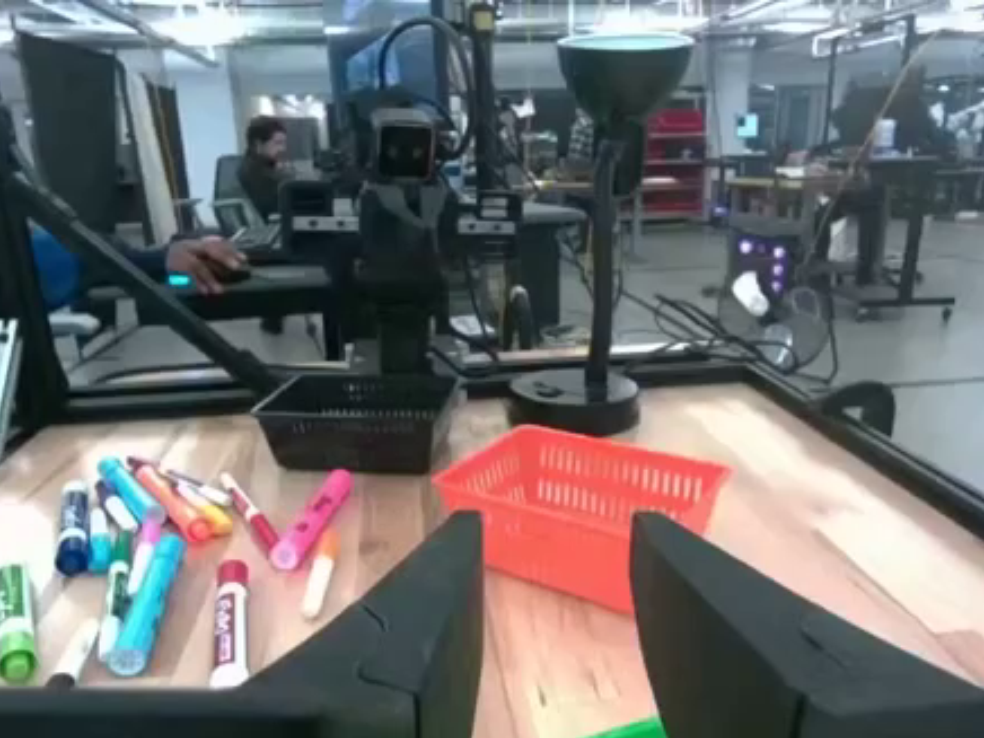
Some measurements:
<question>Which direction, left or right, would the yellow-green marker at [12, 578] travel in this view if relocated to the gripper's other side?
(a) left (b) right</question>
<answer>b</answer>
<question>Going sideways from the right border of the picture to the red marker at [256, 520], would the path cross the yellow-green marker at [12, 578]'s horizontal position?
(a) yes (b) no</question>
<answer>b</answer>
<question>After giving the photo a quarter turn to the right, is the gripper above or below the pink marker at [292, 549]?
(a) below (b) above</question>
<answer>a</answer>
